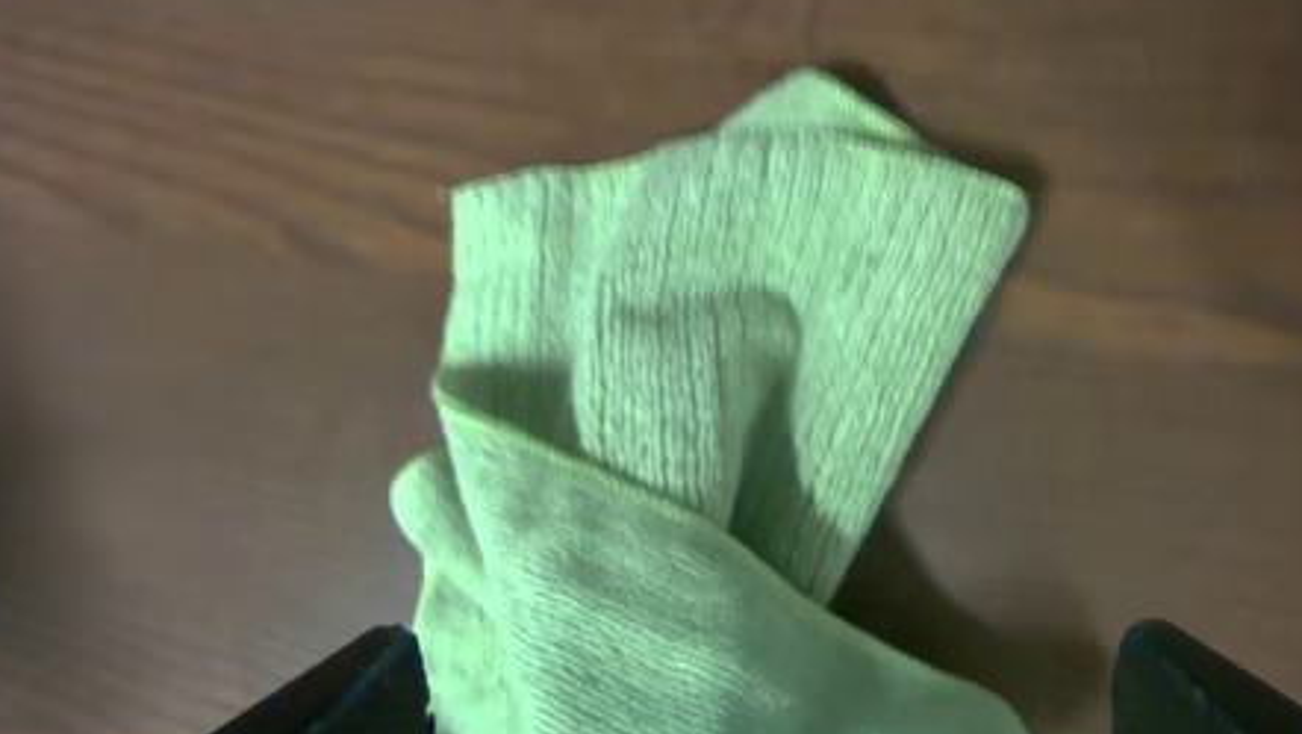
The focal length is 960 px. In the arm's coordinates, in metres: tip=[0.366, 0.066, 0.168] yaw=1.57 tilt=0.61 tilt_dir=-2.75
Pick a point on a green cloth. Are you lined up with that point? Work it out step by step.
Green cloth: at (723, 287)
Spot straight below the gripper: (923, 553)
Error right in the image ≈ -0.052 m
Error up in the image ≈ 0.073 m
Image right, in the arm's axes = (cos(yaw), sin(yaw)) = (cos(1.57), sin(1.57)) = (0.001, 1.000)
Image up, in the arm's axes = (-sin(yaw), cos(yaw)) = (-1.000, 0.001)
Move = error right * image right + error up * image up = -0.052 * (0.001, 1.000) + 0.073 * (-1.000, 0.001) = (-0.073, -0.052) m
New position = tip + move = (0.366, 0.066) + (-0.073, -0.052) = (0.293, 0.014) m
Distance to move = sqrt((-0.073)^2 + (-0.052)^2) = 0.090 m
Lined up (within 0.02 m)? 0.090 >= 0.02, so no
